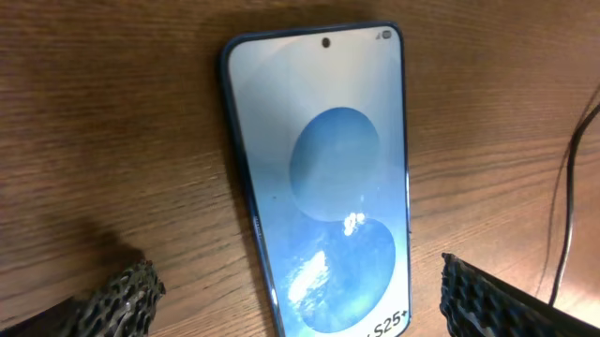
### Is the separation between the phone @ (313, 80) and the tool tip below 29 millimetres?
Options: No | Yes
No

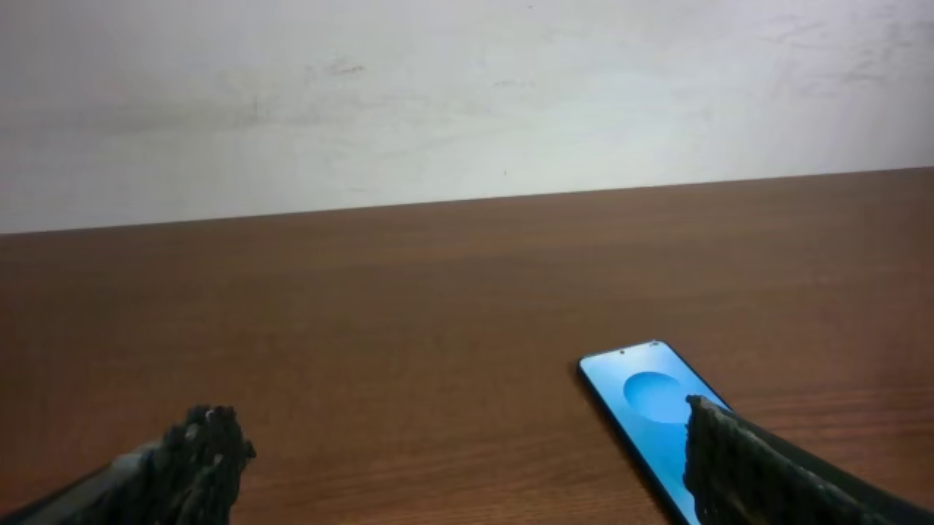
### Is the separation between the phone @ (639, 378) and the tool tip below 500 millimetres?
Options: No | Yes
Yes

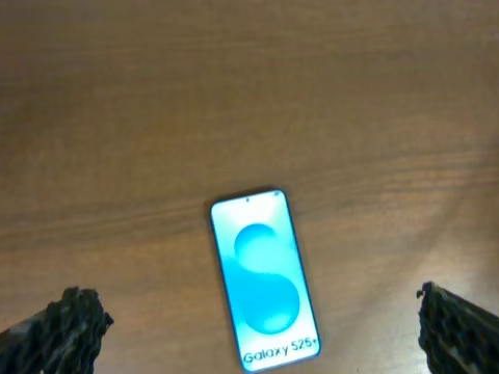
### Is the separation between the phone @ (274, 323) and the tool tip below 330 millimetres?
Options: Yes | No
Yes

